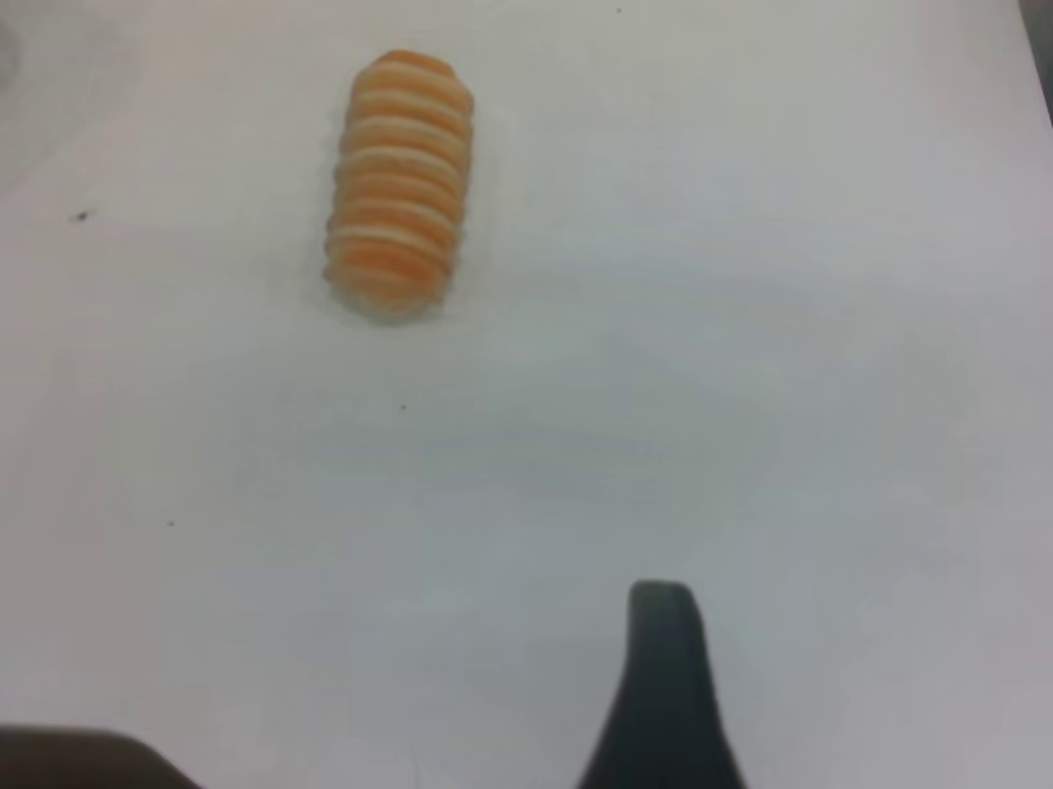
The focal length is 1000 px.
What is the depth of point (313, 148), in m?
0.522
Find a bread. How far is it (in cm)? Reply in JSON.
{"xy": [400, 181], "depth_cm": 46.3}
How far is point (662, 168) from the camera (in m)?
0.529
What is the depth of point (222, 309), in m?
0.478
